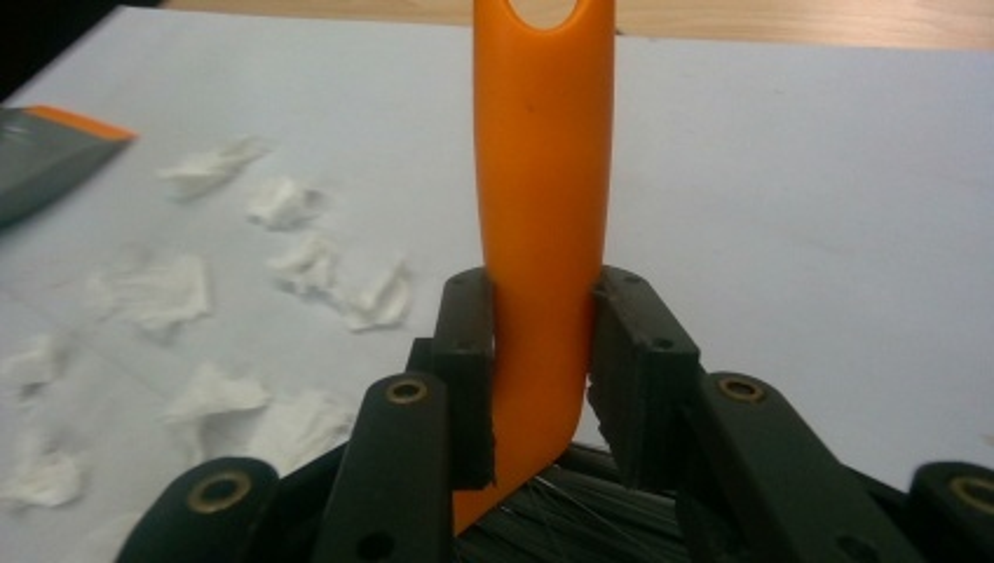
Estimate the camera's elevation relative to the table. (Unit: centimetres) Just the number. 19.3
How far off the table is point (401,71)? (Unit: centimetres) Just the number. 0.0
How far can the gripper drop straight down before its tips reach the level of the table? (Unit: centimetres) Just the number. 9.6
